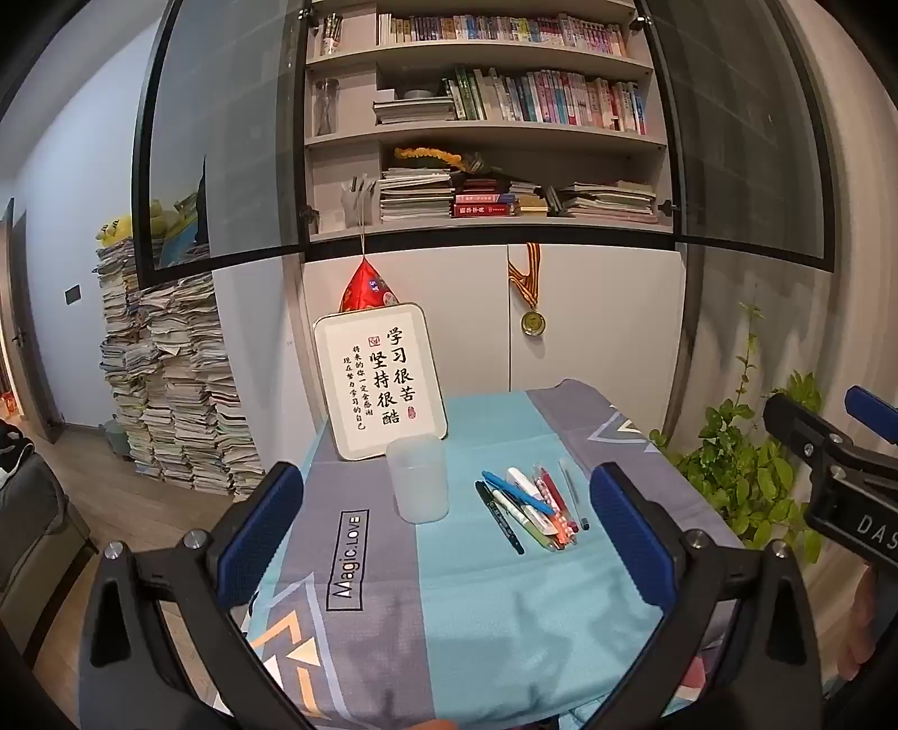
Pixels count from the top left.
[request] Quick check: the cup near (418, 480) wider than 10 centimetres? Write 1 for yes and 0 for no.
[reply] 0
[request] Give me the range from the camera to the cup near (418, 480).
[reply] 37.7 centimetres
